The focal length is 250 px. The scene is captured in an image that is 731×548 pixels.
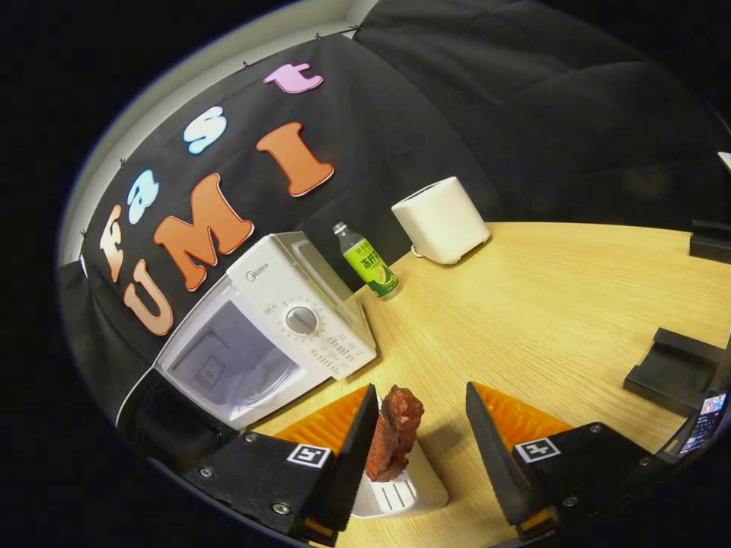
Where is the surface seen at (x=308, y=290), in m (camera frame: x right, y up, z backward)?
(-0.069, -0.022, -0.288)

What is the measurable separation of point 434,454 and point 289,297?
243 millimetres

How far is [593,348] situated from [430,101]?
3.205ft

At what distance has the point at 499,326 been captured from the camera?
23.9 cm

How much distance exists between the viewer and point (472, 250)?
0.452 m

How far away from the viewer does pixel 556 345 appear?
0.527ft

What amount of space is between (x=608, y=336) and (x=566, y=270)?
0.429ft

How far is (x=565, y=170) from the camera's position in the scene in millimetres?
473

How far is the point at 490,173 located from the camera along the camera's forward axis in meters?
0.729

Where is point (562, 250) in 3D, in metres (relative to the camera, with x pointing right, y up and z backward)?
(0.270, 0.041, -0.257)

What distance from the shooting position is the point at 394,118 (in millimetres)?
683

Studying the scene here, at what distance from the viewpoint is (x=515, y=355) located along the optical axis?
18.8 centimetres

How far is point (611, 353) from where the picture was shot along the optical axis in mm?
107

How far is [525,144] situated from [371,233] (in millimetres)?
593

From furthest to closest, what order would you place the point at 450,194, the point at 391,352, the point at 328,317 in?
the point at 450,194, the point at 391,352, the point at 328,317

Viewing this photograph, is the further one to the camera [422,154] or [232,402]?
[422,154]

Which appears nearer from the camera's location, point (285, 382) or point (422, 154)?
point (285, 382)

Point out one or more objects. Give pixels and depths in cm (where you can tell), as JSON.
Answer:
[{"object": "white appliance", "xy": [440, 219], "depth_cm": 40.1}, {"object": "green bottle", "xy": [371, 268], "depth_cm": 50.3}, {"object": "wooden table", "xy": [573, 304], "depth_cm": 17.9}, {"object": "white microwave", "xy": [284, 304], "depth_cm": 28.6}, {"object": "small white dish", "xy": [406, 491]}]
